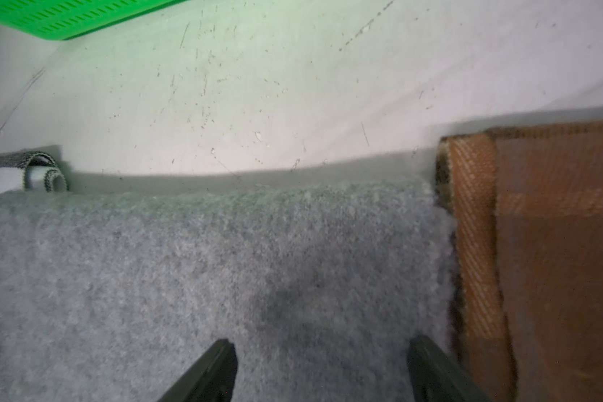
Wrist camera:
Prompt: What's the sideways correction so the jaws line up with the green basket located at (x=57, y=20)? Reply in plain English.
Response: I need to move sideways to line up with the green basket, and the move is 0.202 m to the left.

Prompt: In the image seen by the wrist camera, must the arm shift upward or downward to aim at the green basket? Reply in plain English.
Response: In the camera picture, the vertical way to aim at the green basket is up.

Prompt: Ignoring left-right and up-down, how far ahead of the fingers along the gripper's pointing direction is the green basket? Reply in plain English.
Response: The remaining forward travel before the fingers are even with the green basket is 0.162 m.

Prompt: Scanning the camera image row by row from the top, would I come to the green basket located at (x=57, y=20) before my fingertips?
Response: Yes.

